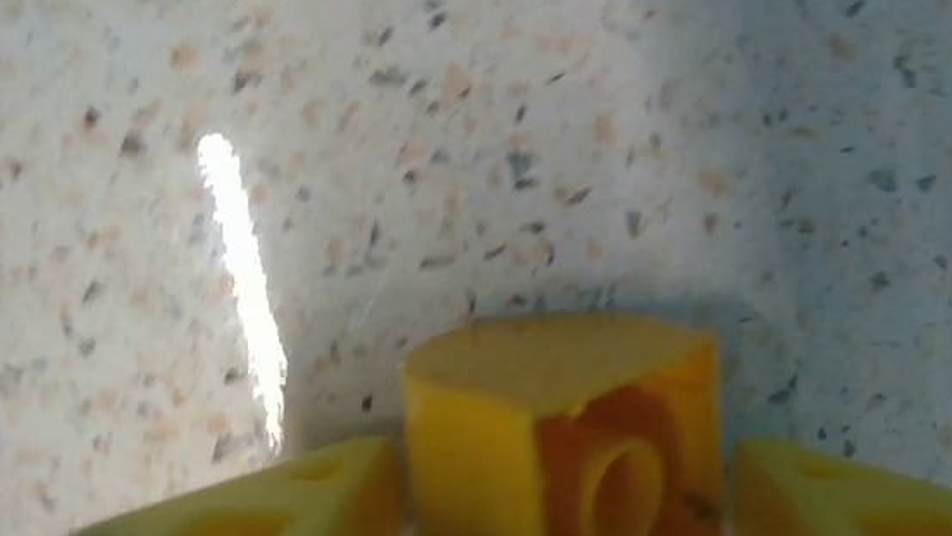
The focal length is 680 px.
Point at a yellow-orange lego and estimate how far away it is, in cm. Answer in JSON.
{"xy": [563, 431], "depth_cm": 6.5}
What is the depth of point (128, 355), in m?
0.094
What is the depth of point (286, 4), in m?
0.090
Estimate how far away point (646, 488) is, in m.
0.073
